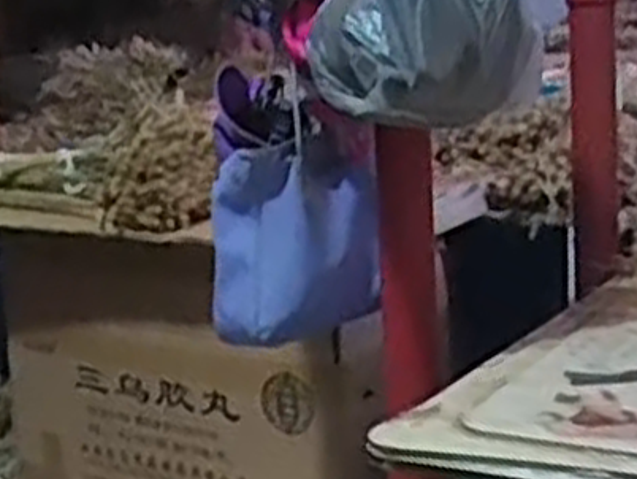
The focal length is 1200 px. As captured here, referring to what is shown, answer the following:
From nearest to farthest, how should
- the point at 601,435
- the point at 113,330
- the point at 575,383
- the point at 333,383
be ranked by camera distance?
1. the point at 601,435
2. the point at 575,383
3. the point at 333,383
4. the point at 113,330

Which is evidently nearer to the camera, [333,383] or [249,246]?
[249,246]

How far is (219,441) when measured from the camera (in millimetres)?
2054

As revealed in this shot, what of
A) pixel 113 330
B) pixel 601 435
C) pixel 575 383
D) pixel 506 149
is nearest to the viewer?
pixel 601 435

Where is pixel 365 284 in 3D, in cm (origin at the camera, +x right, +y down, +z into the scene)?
(6.7, 6.5, 172.7)

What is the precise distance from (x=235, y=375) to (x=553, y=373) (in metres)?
0.794

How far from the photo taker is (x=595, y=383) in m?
1.342

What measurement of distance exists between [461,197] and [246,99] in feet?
2.484

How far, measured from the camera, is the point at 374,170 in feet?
5.745

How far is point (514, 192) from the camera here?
7.944 ft

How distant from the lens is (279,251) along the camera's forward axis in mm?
1623

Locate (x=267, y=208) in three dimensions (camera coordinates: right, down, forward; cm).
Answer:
(-6.8, -4.1, 160.0)

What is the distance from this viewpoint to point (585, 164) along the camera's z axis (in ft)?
7.169

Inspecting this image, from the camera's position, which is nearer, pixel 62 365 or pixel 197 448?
pixel 197 448

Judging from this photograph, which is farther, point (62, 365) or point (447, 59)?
point (62, 365)

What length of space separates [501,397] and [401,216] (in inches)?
21.25

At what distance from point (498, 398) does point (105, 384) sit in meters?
1.097

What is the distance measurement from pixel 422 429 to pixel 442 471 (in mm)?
60

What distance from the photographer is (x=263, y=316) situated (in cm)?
163.8

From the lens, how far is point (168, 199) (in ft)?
6.507

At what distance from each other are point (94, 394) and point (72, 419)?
10.4cm

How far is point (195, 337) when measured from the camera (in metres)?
2.068

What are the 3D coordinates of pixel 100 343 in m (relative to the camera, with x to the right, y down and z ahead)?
(-0.389, 0.185, 2.177)
